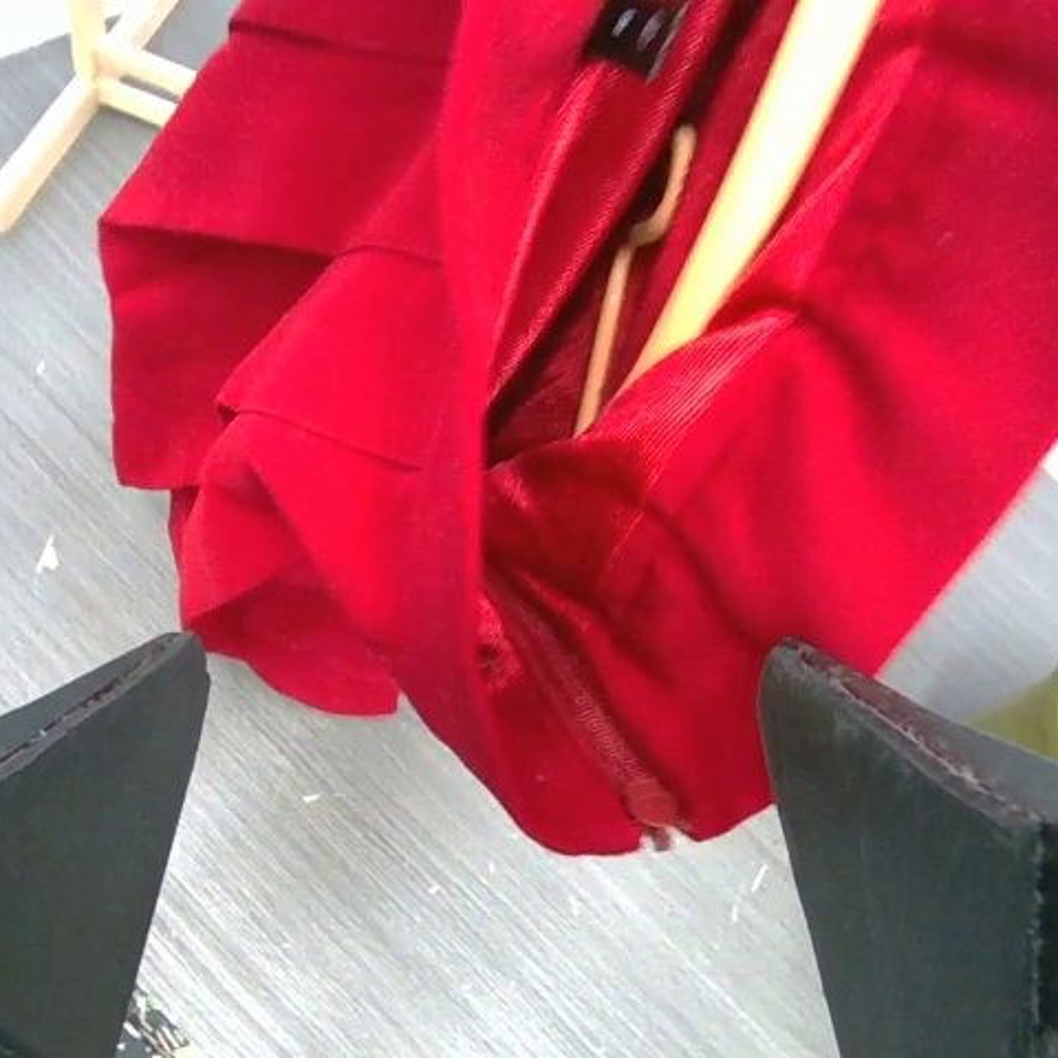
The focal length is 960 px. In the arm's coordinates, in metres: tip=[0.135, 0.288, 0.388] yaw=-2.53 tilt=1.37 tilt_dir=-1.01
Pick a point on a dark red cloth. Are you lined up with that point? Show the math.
Dark red cloth: at (768, 538)
Where the gripper would land, going straight down: (295, 925)
Error right in the image ≈ 0.039 m
Error up in the image ≈ 0.013 m
Image right, in the arm's axes = (cos(yaw), sin(yaw)) = (cos(-2.53), sin(-2.53)) = (-0.819, -0.574)
Image up, in the arm's axes = (-sin(yaw), cos(yaw)) = (0.574, -0.819)
Move = error right · image right + error up · image up = 0.039 · (-0.819, -0.574) + 0.013 · (0.574, -0.819) = (-0.024, -0.033) m
Target = tip + move = (0.135, 0.288) + (-0.024, -0.033) = (0.111, 0.255) m
Length of the move = √((-0.024)² + (-0.033)²) = 0.041 m
Lined up (within 0.02 m)? 0.041 ≥ 0.02, so no
